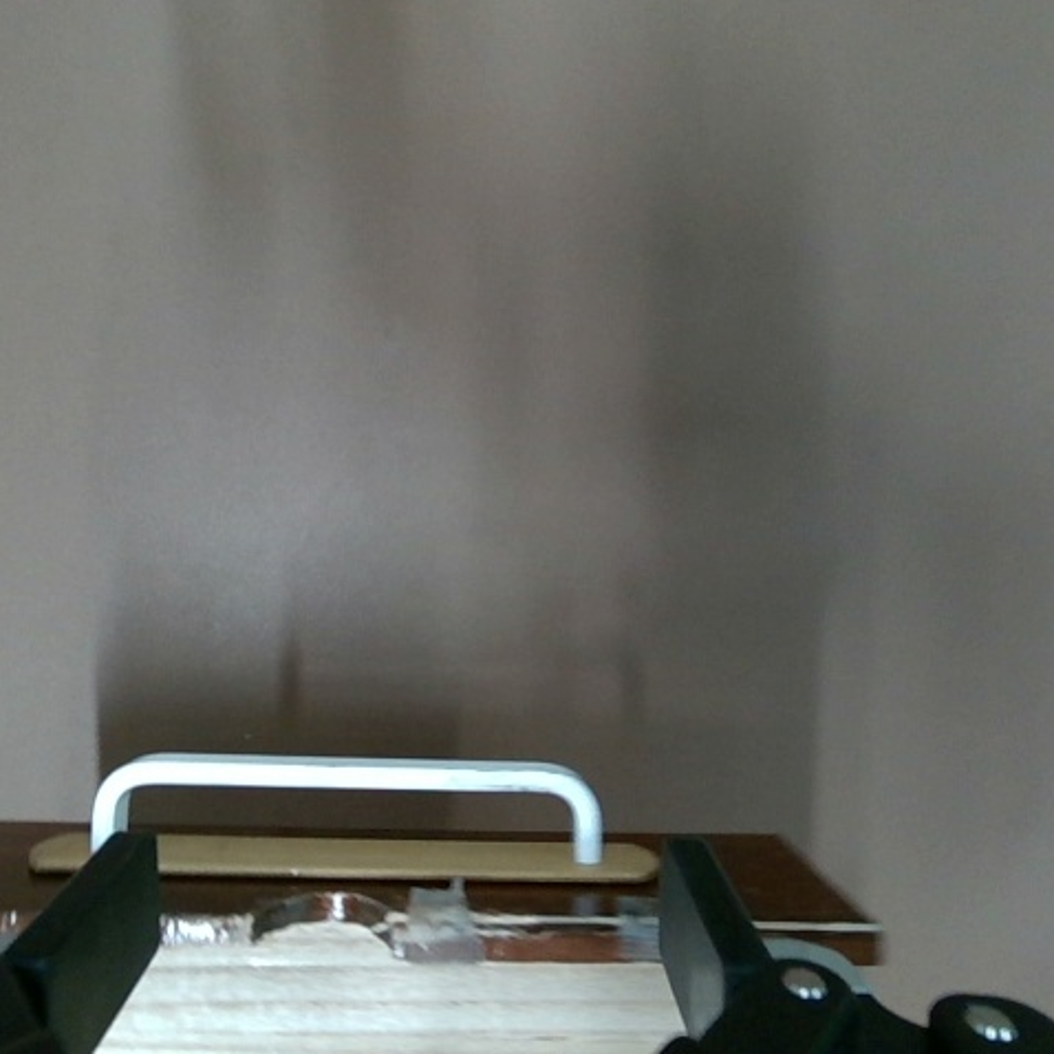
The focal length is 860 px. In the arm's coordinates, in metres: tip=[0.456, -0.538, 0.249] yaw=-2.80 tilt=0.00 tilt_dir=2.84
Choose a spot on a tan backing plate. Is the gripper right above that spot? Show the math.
Tan backing plate: pixel (186, 854)
Spot straight below the gripper: (443, 612)
Offset right in the image ~ -0.080 m
Offset up in the image ~ -0.049 m
Image right, in the arm's axes = (cos(yaw), sin(yaw)) = (cos(-2.80), sin(-2.80)) = (-0.942, -0.335)
Image up, in the arm's axes = (-sin(yaw), cos(yaw)) = (0.335, -0.942)
Move = offset right * image right + offset up * image up = -0.080 * (-0.942, -0.335) + (-0.049) * (0.335, -0.942) = (0.059, 0.073) m
Target = tip + move = (0.456, -0.538) + (0.059, 0.073) = (0.515, -0.465) m
Distance to move = sqrt(0.059**2 + 0.073**2) = 0.094 m
Lined up (within 0.02 m)? 0.094 >= 0.02, so no
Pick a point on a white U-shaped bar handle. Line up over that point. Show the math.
White U-shaped bar handle: pixel (162, 768)
Spot straight below the gripper: (443, 612)
Offset right in the image ~ -0.090 m
Offset up in the image ~ -0.024 m
Image right, in the arm's axes = (cos(yaw), sin(yaw)) = (cos(-2.80), sin(-2.80)) = (-0.942, -0.335)
Image up, in the arm's axes = (-sin(yaw), cos(yaw)) = (0.335, -0.942)
Move = offset right * image right + offset up * image up = -0.090 * (-0.942, -0.335) + (-0.024) * (0.335, -0.942) = (0.077, 0.053) m
Target = tip + move = (0.456, -0.538) + (0.077, 0.053) = (0.533, -0.485) m
Distance to move = sqrt(0.077**2 + 0.053**2) = 0.093 m
Lined up before moving (within 0.02 m)? 0.093 >= 0.02, so no
